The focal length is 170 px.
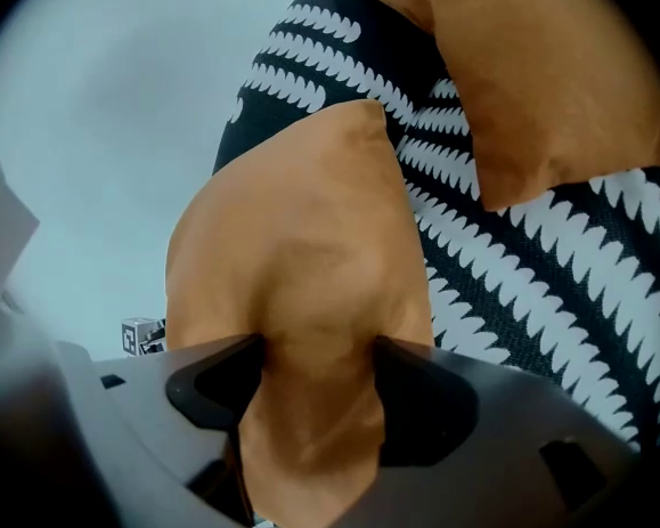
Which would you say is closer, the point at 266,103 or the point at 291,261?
the point at 291,261

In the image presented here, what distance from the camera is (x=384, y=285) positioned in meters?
0.10

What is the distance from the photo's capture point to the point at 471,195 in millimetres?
148

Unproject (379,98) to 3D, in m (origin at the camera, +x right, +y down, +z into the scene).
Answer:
(0.081, -0.258, 0.201)

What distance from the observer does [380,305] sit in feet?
0.32

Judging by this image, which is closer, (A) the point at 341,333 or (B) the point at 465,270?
(A) the point at 341,333

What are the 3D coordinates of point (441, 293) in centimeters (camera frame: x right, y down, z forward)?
(11.3, 3.1, 15.8)

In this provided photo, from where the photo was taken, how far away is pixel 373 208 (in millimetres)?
108

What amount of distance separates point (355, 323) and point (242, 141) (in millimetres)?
326

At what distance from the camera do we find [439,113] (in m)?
0.18

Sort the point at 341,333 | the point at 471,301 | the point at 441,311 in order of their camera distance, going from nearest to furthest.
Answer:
the point at 341,333, the point at 471,301, the point at 441,311

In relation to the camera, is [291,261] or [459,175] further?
[459,175]

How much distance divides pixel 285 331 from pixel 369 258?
6.6cm

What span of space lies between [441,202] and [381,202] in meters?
0.12

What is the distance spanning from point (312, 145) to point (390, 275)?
0.10m

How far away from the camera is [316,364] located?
0.346ft

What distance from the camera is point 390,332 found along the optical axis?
0.372 feet

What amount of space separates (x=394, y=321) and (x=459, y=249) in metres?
0.11

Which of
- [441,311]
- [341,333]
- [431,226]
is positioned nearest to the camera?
[341,333]

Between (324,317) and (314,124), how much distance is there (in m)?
0.14

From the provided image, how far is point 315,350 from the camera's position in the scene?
98 millimetres

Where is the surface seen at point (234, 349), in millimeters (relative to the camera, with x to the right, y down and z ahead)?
(-40, 37, 64)

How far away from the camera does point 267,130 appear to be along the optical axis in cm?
22.1
